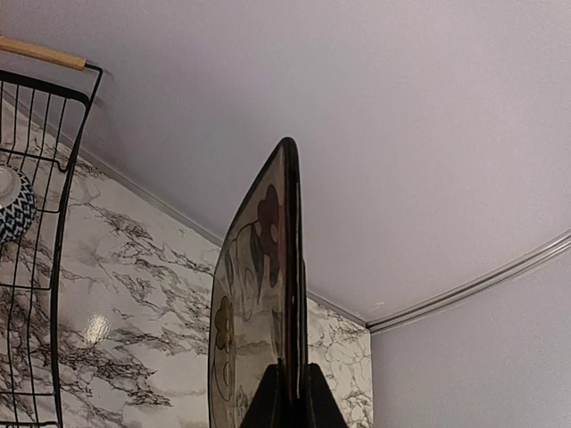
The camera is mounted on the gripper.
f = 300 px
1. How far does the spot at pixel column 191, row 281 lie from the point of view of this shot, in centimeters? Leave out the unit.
50.7
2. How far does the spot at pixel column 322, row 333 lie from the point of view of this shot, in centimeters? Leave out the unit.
69.4
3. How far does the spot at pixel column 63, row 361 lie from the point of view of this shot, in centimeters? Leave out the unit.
28.7
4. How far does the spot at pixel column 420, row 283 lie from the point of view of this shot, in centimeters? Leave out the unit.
70.8
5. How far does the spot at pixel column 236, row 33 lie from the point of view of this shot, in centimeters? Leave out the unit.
32.8
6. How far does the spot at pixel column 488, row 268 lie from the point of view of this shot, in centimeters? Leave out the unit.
65.4
